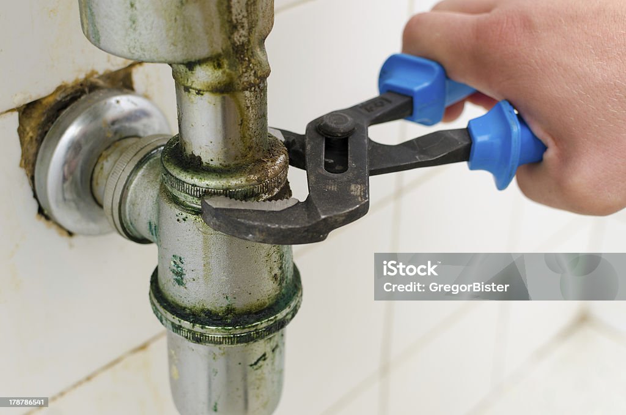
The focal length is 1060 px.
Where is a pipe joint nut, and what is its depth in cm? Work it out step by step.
Location: (227, 323)
Opposite edges: (159, 319), (294, 314)
Apparent size = √((294 − 159)² + (319 − 314)²) = 135 px
True size ≈ 5.0 cm
Distance from the camera = focal length × true size / apparent size = 1060 × 5.0 / 135 = 39.3 cm
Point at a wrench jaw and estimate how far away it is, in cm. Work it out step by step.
Location: (275, 220)
Opposite edges: (202, 216), (366, 212)
Apparent size = √((366 − 202)² + (216 − 212)²) = 164 px
True size ≈ 5.6 cm
Distance from the camera = focal length × true size / apparent size = 1060 × 5.6 / 164 = 36.2 cm
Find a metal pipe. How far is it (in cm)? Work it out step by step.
Location: (223, 125)
Opposite edges: (178, 119), (266, 131)
Apparent size = √((266 − 178)² + (131 − 119)²) = 89 px
True size ≈ 3.1 cm
Distance from the camera = focal length × true size / apparent size = 1060 × 3.1 / 89 = 36.9 cm
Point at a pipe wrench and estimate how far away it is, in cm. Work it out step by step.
Location: (364, 157)
Opposite edges: (206, 222), (510, 104)
Apparent size = √((510 − 206)² + (222 − 104)²) = 326 px
True size ≈ 13.3 cm
Distance from the camera = focal length × true size / apparent size = 1060 × 13.3 / 326 = 43.2 cm
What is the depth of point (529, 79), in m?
0.459
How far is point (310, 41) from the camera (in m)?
0.537
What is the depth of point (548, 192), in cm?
47.5
